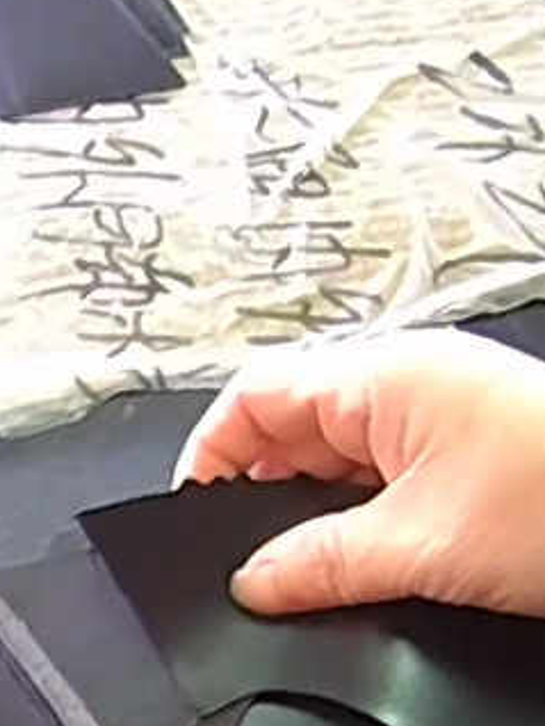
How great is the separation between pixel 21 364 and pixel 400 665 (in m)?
0.134

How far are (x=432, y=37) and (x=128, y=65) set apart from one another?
102 mm

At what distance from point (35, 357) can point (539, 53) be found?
0.204 meters

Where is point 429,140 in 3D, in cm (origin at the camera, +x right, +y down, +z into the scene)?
(4.9, -6.9, 40.2)

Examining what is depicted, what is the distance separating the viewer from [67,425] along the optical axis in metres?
0.339

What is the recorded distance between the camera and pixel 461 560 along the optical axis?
0.823ft

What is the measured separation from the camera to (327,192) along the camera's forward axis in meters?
0.386

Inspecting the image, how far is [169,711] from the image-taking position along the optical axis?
27.6 cm

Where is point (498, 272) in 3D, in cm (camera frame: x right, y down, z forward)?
(6.6, -2.6, 37.2)

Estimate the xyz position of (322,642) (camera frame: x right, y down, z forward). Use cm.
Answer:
(1.1, 6.1, 28.1)

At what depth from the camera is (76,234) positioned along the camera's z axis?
372 millimetres

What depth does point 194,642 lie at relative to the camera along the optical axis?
28.2 centimetres

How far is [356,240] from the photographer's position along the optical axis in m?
0.377

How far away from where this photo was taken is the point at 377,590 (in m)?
0.265

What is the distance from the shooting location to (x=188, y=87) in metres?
0.409

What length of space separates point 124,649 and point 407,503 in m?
0.075

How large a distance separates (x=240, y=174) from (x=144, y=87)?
0.156 feet
